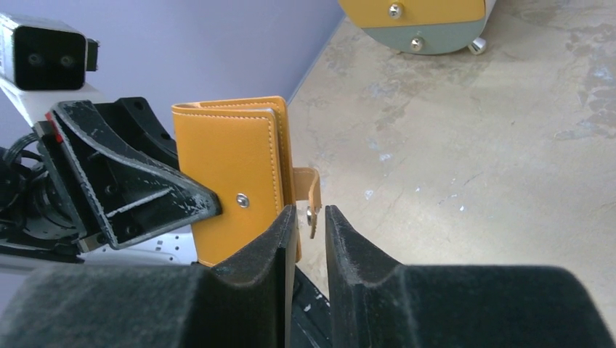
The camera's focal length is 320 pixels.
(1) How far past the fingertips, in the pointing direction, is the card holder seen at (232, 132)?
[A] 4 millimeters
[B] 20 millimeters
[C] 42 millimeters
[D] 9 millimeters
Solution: [C]
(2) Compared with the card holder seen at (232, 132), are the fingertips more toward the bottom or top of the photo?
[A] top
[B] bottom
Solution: [B]
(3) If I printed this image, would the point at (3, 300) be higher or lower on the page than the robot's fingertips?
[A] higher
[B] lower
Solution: [B]
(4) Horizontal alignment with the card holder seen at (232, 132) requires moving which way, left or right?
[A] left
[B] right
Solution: [A]
